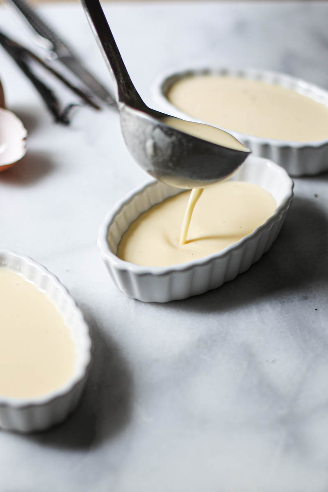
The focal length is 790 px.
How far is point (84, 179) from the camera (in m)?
0.573
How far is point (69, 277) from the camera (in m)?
0.492
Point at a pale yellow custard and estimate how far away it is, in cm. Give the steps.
Location: (205, 224)
Endpoints: (116, 253), (271, 197)
Apparent size = √((271 - 116)² + (253 - 197)²) = 165 px
Physical size ≈ 10.1 cm
Depth = focal length × physical size / apparent size = 790 × 10.1 / 165 = 48.4 cm
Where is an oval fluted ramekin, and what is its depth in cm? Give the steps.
Location: (197, 268)
Endpoints: (109, 272), (292, 197)
Apparent size = √((292 - 109)² + (272 - 197)²) = 198 px
Physical size ≈ 11.7 cm
Depth = focal length × physical size / apparent size = 790 × 11.7 / 198 = 46.7 cm
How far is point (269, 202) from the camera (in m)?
0.504
